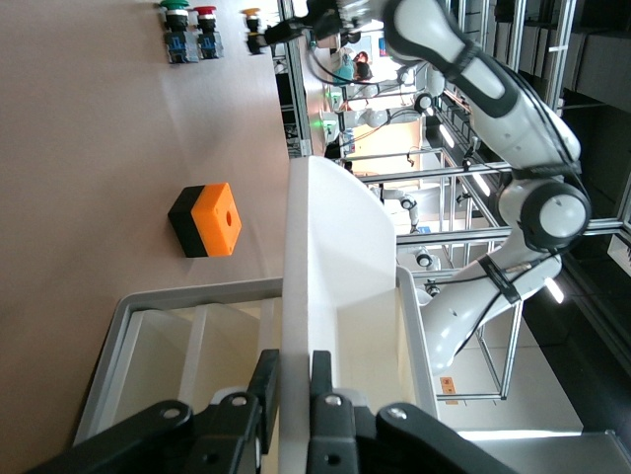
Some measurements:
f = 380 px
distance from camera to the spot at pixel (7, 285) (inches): 10.4
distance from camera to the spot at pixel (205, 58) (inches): 24.4
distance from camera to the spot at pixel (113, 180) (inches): 15.3
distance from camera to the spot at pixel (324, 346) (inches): 11.2
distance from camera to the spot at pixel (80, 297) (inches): 13.0
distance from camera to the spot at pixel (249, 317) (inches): 15.3
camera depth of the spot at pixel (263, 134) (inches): 40.3
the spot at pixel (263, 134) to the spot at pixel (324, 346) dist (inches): 32.9
